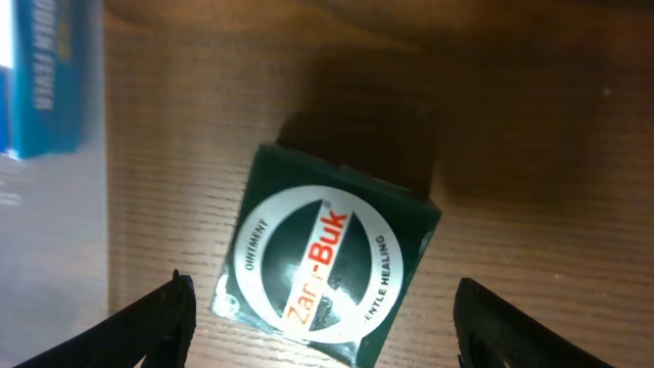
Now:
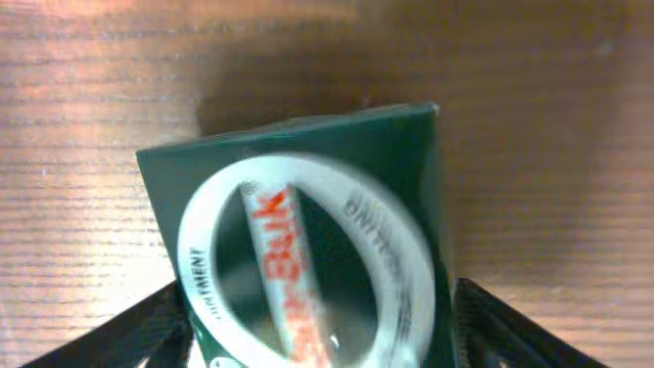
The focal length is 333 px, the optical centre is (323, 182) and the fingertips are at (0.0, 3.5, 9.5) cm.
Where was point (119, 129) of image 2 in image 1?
[235, 113]
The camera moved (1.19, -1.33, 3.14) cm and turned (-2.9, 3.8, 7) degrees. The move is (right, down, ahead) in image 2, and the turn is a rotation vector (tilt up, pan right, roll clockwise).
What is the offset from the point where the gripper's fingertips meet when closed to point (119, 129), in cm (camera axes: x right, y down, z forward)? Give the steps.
In image 1: (235, 113)
Lens distortion: small
With the camera's turn undone = (235, 113) rotated by (2.9, -3.8, -7) degrees = (201, 107)
Disparity in x = 201 - 119 = 82 px
Pixels from centre = 201 - 323 = -122 px
Depth = (focal length * move right - pixels from centre * move ahead) / disparity = (333 * 1.19 - (-122) * 3.14) / 82 = (396.27 - (-383.08)) / 82 = 779.35 / 82 = 9.5 cm
Right of the camera = (x - centre x) * depth / focal length = (119 - 323) * 9.5 / 333 = -5.8 cm
Down from the camera = (y - centre y) * depth / focal length = (129 - 182) * 9.5 / 333 = -1.5 cm
Offset = (right, down, depth) - fingertips = (-5.8, -1.5, 9.5) - (0.0, 3.5, 9.5) = (-5.8, -5.0, 0.0) cm
Would the fingertips close on that exact spot? no
